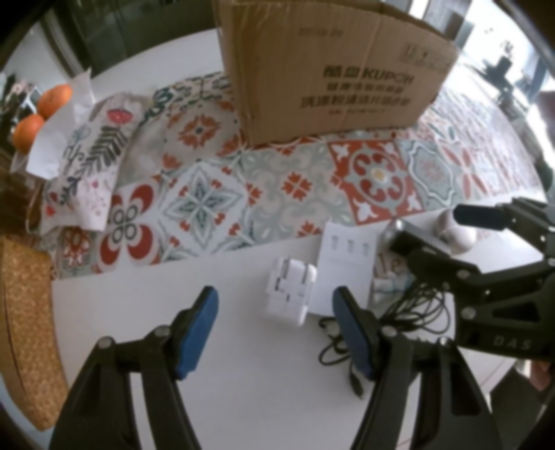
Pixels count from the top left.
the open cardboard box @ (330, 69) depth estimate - 12.4 cm
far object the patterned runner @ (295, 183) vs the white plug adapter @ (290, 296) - The patterned runner
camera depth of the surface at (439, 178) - 20.6 cm
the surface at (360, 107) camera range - 17.6 cm
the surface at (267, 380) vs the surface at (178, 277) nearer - The surface at (267, 380)
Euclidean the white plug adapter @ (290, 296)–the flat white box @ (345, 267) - 5.8 cm
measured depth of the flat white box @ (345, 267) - 16.0 cm
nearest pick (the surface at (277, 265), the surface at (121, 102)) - The surface at (277, 265)
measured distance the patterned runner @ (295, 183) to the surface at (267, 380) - 17.9 cm
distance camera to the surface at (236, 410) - 13.9 cm
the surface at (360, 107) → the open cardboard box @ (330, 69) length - 6.8 cm
